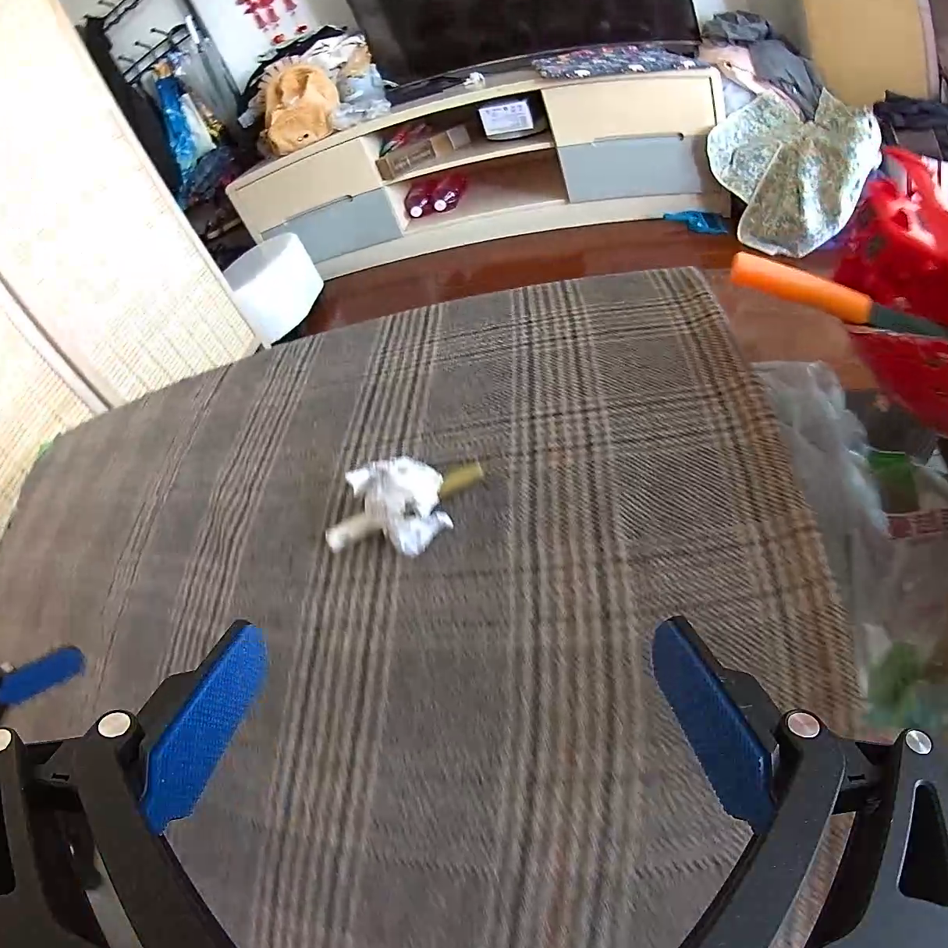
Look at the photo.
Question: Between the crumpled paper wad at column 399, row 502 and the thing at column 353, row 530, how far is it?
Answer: 2.1in.

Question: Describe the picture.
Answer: An open gripper with blue pads hovers over a plaid cloth surface with a crumpled white wad on it, in a cluttered room with a low cabinet and a dark screen behind.

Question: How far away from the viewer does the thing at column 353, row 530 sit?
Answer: 11.1in.

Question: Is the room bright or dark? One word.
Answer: Bright

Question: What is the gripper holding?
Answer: The gripper is open and holding nothing.

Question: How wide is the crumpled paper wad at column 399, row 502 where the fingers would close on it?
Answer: 1.7in.

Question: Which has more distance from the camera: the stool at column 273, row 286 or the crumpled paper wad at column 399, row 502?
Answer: The stool.

